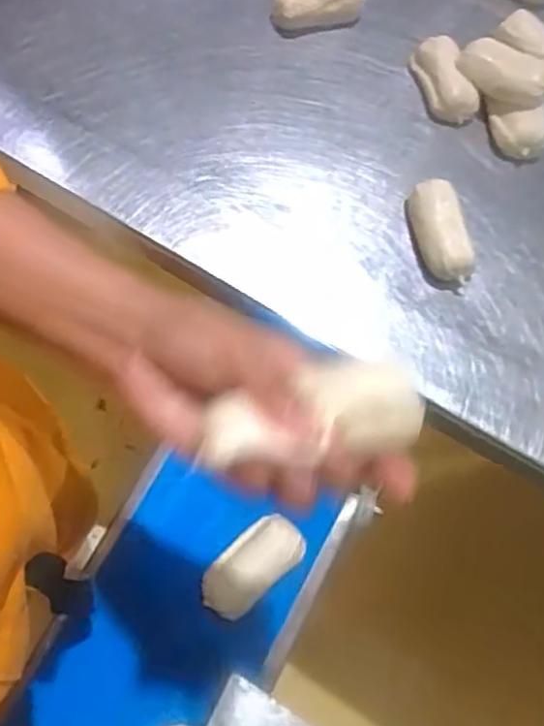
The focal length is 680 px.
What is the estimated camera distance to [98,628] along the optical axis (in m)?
0.59

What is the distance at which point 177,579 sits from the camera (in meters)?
0.60

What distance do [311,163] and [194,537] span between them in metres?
0.35

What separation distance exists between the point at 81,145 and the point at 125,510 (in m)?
0.34

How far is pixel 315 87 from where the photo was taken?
65.6cm

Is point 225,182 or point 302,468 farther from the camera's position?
point 225,182

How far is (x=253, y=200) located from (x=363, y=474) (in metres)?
0.35

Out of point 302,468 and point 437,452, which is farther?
point 437,452

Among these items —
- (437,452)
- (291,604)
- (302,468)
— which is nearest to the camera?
(302,468)

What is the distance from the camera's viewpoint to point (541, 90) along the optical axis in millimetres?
619

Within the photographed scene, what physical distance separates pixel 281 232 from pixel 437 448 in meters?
0.82

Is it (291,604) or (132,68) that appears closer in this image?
(291,604)

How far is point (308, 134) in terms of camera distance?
2.076 ft

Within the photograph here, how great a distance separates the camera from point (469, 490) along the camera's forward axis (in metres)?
1.33

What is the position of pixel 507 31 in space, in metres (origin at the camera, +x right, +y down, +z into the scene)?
(0.223, -0.319, 0.649)

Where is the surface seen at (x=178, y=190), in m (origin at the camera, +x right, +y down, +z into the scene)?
(-0.087, -0.161, 0.609)

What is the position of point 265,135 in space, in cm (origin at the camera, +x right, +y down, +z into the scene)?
(-0.7, -22.0, 63.4)

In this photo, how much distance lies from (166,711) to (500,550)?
3.045 ft

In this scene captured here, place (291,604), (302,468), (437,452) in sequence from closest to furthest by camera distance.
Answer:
(302,468), (291,604), (437,452)

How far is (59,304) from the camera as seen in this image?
347 mm

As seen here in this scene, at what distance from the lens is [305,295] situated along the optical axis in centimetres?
60.1

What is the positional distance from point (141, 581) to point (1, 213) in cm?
36.3

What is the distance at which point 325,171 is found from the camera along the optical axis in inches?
24.19
